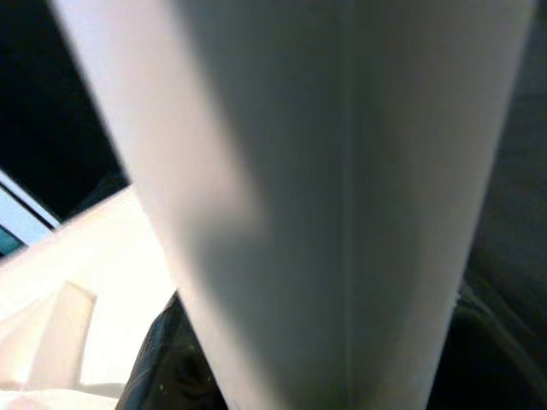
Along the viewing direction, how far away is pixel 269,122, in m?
Approximately 0.040 metres
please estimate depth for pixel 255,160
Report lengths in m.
Approximately 0.042 metres
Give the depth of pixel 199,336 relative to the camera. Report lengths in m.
Approximately 0.061 metres
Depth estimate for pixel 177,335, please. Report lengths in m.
Approximately 0.061 metres
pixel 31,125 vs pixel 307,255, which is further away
Pixel 31,125
